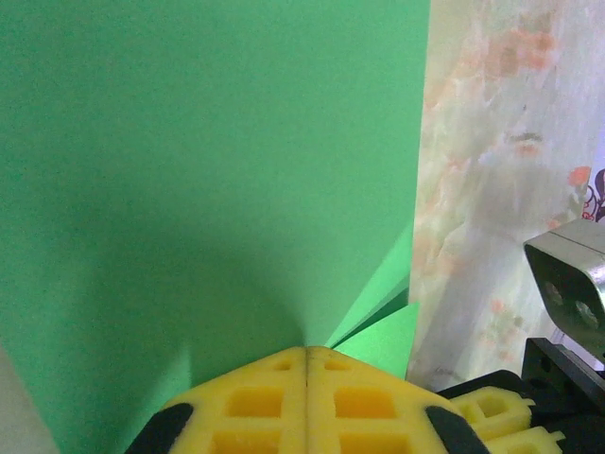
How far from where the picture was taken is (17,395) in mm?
52

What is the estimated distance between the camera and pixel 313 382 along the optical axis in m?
0.072

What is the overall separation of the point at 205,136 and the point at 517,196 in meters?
0.220

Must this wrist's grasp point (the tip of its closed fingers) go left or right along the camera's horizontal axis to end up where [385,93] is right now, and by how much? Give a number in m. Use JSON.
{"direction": "right", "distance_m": 0.021}

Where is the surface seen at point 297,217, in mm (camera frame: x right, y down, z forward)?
(-1, -2, 83)

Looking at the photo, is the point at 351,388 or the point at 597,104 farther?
the point at 597,104

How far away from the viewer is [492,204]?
0.627ft

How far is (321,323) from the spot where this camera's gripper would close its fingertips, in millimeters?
7

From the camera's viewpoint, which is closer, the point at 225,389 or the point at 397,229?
the point at 225,389

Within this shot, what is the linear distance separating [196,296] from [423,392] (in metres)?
0.046

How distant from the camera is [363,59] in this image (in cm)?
8.8

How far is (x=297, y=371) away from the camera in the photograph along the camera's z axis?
7.7cm

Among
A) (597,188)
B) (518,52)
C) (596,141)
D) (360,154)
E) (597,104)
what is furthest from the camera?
(597,188)

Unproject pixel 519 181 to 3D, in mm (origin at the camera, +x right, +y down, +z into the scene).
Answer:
(131, -28, 223)

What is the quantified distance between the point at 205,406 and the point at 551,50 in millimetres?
268

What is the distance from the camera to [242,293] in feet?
0.247

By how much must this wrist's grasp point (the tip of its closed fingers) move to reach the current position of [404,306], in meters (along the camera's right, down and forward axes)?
(0.036, 0.000, 0.041)

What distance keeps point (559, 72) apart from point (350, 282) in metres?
0.243

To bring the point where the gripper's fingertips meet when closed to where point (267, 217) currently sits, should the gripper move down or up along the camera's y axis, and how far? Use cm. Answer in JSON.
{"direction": "up", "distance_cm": 3.2}

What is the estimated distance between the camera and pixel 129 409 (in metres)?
0.065

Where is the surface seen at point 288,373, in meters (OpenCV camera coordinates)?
(-0.003, 0.030, 0.076)

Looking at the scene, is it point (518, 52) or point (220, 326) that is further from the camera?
point (518, 52)

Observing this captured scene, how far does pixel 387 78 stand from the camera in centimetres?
9.7

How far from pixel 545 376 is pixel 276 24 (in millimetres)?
181

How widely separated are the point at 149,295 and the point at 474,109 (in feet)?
0.475

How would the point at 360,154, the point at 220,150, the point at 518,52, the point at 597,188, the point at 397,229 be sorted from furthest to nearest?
1. the point at 597,188
2. the point at 518,52
3. the point at 397,229
4. the point at 360,154
5. the point at 220,150

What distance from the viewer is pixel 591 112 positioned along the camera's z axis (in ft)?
1.233
